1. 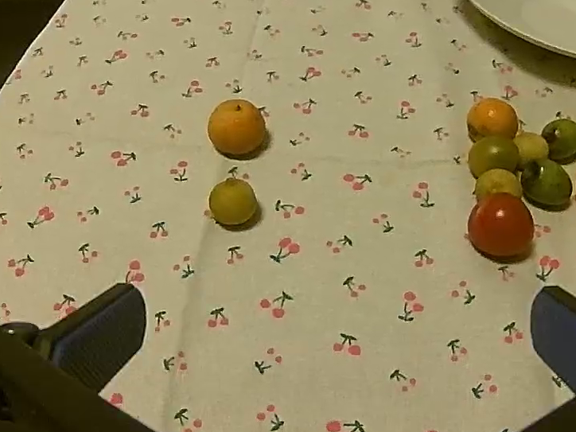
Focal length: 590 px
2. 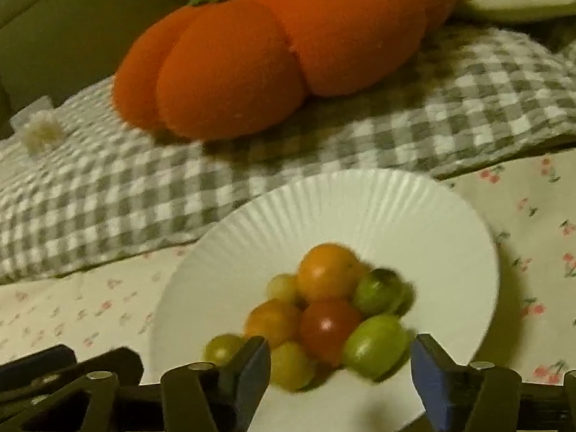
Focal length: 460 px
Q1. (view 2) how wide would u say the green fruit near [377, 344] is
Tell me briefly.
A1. Looks like 1.3 inches.

